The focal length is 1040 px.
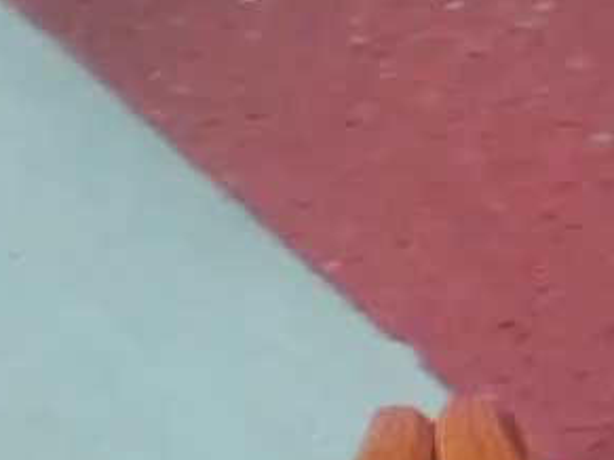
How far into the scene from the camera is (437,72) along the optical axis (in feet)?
0.52

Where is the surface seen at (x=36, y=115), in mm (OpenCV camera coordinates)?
(-60, -26, 244)

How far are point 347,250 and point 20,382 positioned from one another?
0.12m

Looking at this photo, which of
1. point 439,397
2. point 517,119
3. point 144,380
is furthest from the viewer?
point 144,380

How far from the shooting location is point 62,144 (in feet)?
0.80

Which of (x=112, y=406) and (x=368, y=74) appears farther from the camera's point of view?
(x=112, y=406)

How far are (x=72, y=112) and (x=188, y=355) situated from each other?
0.197 ft

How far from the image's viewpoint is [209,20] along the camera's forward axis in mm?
172

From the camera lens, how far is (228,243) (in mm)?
231

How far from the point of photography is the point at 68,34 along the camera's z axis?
183mm

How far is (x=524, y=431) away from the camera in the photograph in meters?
0.16

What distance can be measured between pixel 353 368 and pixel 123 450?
0.203 feet

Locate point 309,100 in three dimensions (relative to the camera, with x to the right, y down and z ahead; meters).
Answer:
(0.000, -0.021, 0.168)

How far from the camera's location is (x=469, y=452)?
10.1 cm

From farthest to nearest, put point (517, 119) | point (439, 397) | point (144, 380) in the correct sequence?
1. point (144, 380)
2. point (439, 397)
3. point (517, 119)

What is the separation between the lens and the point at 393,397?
22.2 cm

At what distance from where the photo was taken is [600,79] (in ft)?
0.49

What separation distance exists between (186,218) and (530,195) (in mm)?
99

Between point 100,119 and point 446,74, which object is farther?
point 100,119

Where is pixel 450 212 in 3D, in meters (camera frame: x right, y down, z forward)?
(0.022, -0.003, 0.161)

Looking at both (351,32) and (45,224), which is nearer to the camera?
(351,32)

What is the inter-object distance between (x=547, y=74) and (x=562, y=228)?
0.077 ft
